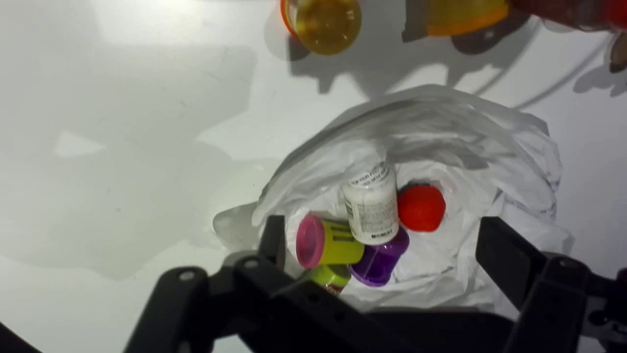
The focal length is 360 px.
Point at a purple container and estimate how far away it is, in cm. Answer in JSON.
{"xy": [373, 268], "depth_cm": 35.4}
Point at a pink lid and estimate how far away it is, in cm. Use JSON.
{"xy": [310, 236], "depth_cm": 33.6}
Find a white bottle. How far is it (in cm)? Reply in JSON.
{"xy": [369, 191], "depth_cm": 28.8}
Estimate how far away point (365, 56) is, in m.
0.276
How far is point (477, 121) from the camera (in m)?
0.286
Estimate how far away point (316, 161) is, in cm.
26.7
